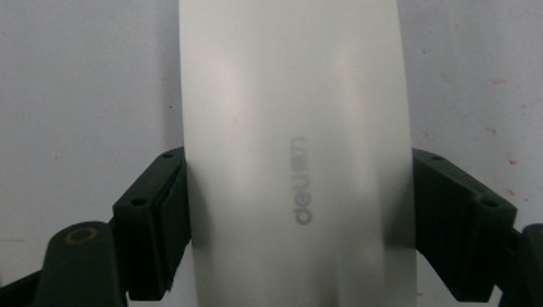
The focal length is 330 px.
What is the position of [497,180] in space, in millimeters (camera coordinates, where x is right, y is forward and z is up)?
(87, 124, -10)

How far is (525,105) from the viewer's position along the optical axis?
0.411 feet

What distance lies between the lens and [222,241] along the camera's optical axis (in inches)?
3.40

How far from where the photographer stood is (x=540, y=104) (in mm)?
126

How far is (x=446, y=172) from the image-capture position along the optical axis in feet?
0.261

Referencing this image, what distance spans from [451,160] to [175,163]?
101 mm

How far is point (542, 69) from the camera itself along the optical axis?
0.126 metres

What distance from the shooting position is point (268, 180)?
8.5 cm

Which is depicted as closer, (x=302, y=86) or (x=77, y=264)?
(x=77, y=264)

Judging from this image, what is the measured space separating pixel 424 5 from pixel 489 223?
0.295 ft

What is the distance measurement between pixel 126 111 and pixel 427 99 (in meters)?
0.114

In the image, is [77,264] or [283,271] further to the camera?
[283,271]

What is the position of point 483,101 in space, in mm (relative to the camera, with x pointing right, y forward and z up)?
(81, 124, 20)

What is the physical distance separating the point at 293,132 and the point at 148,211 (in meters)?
0.040

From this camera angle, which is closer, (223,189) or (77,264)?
(77,264)

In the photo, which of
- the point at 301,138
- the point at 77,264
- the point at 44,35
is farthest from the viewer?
the point at 44,35

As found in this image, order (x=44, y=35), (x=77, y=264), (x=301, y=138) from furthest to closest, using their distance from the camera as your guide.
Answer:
(x=44, y=35)
(x=301, y=138)
(x=77, y=264)

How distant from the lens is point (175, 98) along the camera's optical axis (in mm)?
125

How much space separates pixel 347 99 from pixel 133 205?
0.057 metres

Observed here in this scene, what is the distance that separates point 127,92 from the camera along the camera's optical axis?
4.88 inches

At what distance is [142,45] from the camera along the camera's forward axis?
0.124 metres

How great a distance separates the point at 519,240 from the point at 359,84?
4.9 centimetres

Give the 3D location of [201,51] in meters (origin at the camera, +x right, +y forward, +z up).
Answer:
(-0.018, 0.085, 0.026)
